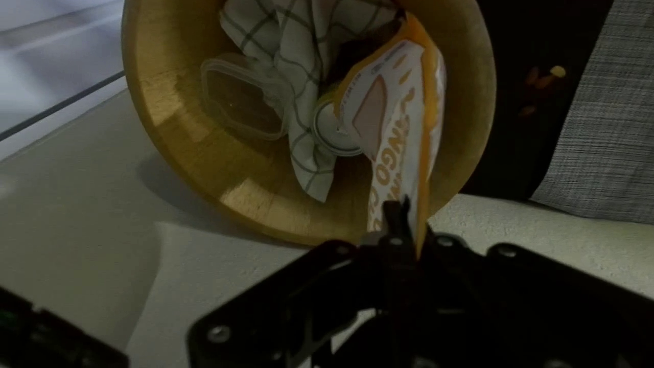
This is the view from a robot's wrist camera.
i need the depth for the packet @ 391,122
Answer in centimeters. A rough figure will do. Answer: 16
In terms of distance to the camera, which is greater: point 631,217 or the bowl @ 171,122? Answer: point 631,217
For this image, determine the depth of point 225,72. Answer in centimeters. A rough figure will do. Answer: 33
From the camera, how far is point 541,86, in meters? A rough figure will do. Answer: 0.40
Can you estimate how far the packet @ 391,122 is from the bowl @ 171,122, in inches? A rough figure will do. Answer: 11
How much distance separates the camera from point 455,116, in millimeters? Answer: 301
